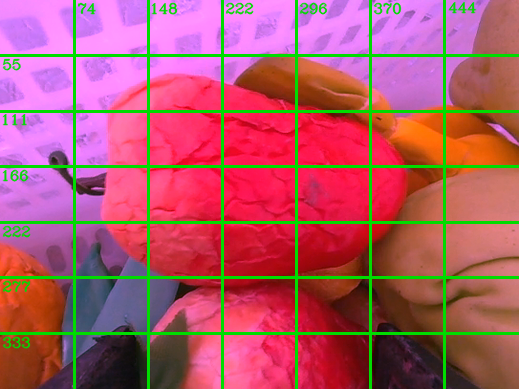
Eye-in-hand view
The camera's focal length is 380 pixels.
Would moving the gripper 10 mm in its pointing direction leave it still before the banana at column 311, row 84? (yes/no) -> yes
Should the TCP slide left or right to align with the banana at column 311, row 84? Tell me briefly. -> My answer: right.
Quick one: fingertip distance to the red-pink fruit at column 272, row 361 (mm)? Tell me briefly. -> roughly 23 mm
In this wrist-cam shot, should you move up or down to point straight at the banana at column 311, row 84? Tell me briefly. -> Direction: up.
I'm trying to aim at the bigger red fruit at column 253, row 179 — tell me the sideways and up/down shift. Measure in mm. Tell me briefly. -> Slide 1 mm to the left and 45 mm up.
